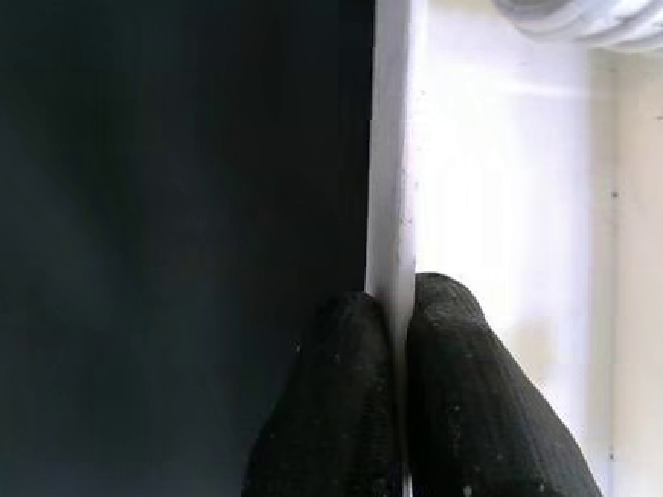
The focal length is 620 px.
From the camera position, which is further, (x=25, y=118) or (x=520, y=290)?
(x=520, y=290)

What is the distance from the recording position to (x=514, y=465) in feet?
0.197

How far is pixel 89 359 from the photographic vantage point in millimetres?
115

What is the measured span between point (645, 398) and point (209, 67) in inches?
5.68

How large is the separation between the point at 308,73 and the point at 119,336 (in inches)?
2.34

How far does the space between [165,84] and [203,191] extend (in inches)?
0.82

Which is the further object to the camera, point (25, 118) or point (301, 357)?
point (25, 118)

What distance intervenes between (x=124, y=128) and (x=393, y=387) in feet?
0.230

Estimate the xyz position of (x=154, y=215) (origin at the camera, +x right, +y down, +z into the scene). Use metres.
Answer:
(-0.032, -0.006, 0.113)

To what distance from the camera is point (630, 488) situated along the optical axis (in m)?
0.164

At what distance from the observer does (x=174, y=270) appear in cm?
11.3

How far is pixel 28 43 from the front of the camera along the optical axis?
11.0cm

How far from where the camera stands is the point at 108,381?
114 millimetres

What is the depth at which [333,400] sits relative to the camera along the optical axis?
6.6cm

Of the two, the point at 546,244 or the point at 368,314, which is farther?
the point at 546,244

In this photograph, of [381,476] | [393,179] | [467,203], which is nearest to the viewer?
[381,476]

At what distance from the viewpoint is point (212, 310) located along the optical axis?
0.112 meters

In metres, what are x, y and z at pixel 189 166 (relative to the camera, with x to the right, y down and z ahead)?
(-0.026, -0.015, 0.113)

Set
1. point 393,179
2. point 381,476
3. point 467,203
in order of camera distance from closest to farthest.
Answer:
point 381,476
point 393,179
point 467,203

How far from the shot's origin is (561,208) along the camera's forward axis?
165 millimetres

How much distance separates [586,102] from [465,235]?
0.165ft

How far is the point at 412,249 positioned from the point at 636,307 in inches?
4.43

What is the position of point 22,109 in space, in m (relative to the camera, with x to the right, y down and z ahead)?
(-0.056, -0.025, 0.111)
